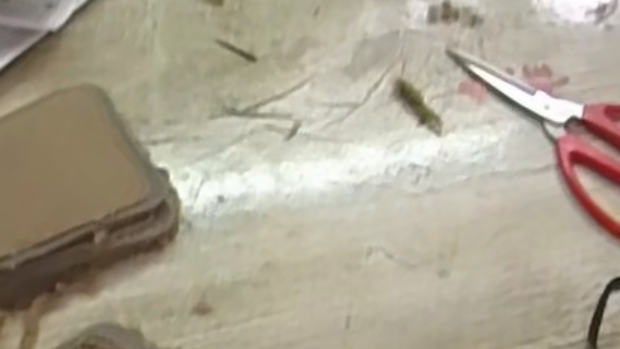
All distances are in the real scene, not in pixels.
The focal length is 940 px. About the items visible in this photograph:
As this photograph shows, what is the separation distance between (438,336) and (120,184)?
0.654 feet

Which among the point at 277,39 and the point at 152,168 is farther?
the point at 277,39

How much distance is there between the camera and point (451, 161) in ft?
1.964

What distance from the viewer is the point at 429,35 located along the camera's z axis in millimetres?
657

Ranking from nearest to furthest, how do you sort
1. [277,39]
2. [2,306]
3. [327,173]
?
[2,306], [327,173], [277,39]

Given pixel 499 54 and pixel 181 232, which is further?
pixel 499 54

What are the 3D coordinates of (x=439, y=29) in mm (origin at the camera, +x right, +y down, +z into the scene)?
(91, -102, 661)

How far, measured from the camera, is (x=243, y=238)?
1.822 feet

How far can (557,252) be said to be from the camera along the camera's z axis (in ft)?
1.862

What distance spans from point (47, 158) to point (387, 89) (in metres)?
0.226

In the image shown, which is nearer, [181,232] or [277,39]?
[181,232]

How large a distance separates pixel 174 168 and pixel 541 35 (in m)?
0.281

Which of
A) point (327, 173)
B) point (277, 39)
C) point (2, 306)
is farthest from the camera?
point (277, 39)

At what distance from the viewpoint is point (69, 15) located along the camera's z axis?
629 millimetres

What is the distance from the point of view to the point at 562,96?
24.74 inches

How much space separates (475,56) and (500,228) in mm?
136

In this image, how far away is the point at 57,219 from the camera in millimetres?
515

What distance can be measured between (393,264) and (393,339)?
0.047m

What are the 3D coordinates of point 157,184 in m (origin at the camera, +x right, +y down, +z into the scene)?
(-0.088, 0.006, 0.546)

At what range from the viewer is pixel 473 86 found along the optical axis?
0.633 meters

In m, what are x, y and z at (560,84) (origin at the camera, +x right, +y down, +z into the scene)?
(0.171, -0.061, 0.638)

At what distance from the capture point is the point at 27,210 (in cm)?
51.5

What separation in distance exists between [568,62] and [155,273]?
322mm
